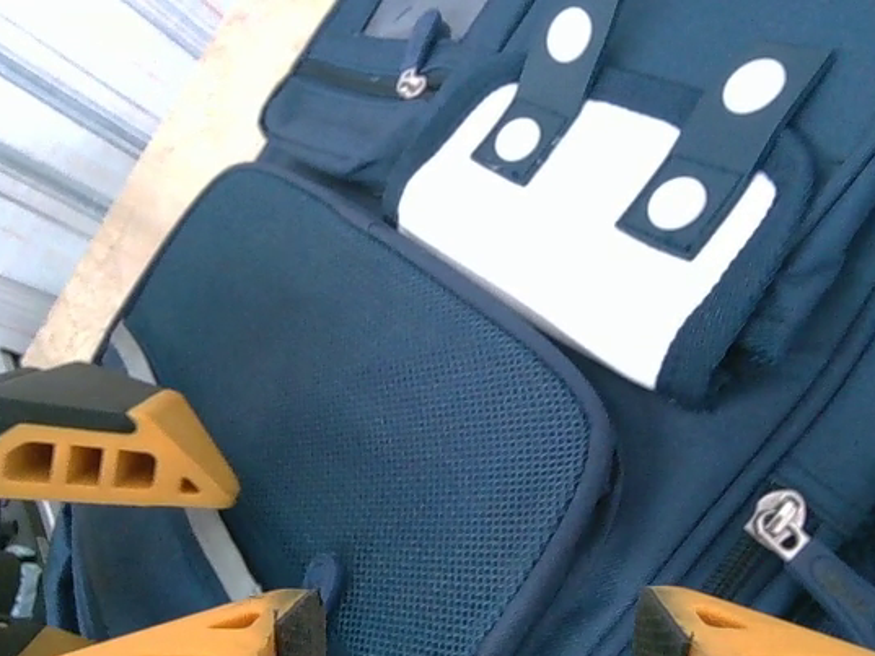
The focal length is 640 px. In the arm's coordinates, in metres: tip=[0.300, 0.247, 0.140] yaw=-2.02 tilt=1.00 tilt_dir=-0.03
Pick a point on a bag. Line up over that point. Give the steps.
Bag: at (548, 332)
Going straight down, the gripper lands at: (628, 634)
Gap right in the image ~ -0.012 m
Gap up in the image ~ 0.075 m
Image right, in the arm's axes = (cos(yaw), sin(yaw)) = (cos(-2.02), sin(-2.02)) = (-0.434, -0.901)
Image up, in the arm's axes = (-sin(yaw), cos(yaw)) = (0.901, -0.434)
Move = gap right * image right + gap up * image up = -0.012 * (-0.434, -0.901) + 0.075 * (0.901, -0.434) = (0.073, -0.022) m
New position = tip + move = (0.300, 0.247) + (0.073, -0.022) = (0.373, 0.225) m
Length of the move = sqrt(0.073**2 + (-0.022)**2) = 0.076 m
Lined up before the move (within 0.02 m)? 0.076 >= 0.02, so no
